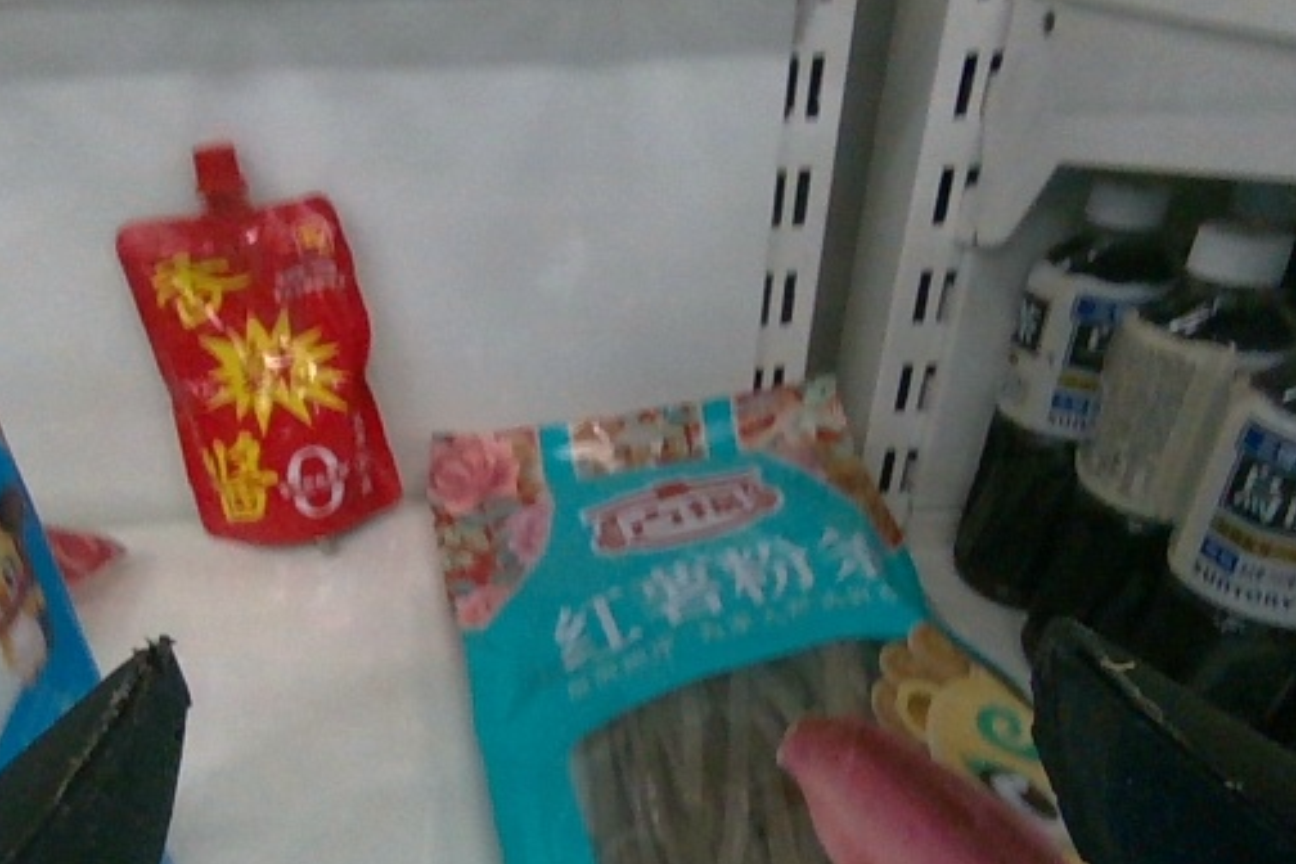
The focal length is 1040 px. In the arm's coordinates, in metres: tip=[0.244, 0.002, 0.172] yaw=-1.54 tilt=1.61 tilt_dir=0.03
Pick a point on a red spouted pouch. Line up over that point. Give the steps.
Red spouted pouch: pixel (258, 366)
Spot straight below the gripper: below the image
Gap right in the image ≈ -0.116 m
Gap up in the image ≈ 0.336 m
Image right, in the arm's axes = (cos(yaw), sin(yaw)) = (cos(-1.54), sin(-1.54)) = (0.031, -1.000)
Image up, in the arm's axes = (-sin(yaw), cos(yaw)) = (1.000, 0.031)
Move = gap right × image right + gap up × image up = -0.116 × (0.031, -1.000) + 0.336 × (1.000, 0.031) = (0.332, 0.126) m
New position = tip + move = (0.244, 0.002) + (0.332, 0.126) = (0.576, 0.128) m
Distance to move = √(0.332² + 0.126²) = 0.355 m
Already lined up (within 0.02 m)? 0.355 ≥ 0.02, so no
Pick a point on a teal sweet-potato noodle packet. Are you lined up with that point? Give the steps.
Teal sweet-potato noodle packet: pixel (744, 713)
Spot straight below the gripper: below the image
Gap right in the image ≈ 0.063 m
Gap up in the image ≈ 0.165 m
Image right, in the arm's axes = (cos(yaw), sin(yaw)) = (cos(-1.54), sin(-1.54)) = (0.031, -1.000)
Image up, in the arm's axes = (-sin(yaw), cos(yaw)) = (1.000, 0.031)
Move = gap right × image right + gap up × image up = 0.063 × (0.031, -1.000) + 0.165 × (1.000, 0.031) = (0.167, -0.058) m
New position = tip + move = (0.244, 0.002) + (0.167, -0.058) = (0.411, -0.056) m
Distance to move = √(0.167² + (-0.058)²) = 0.177 m
Lined up (within 0.02 m)? 0.177 ≥ 0.02, so no
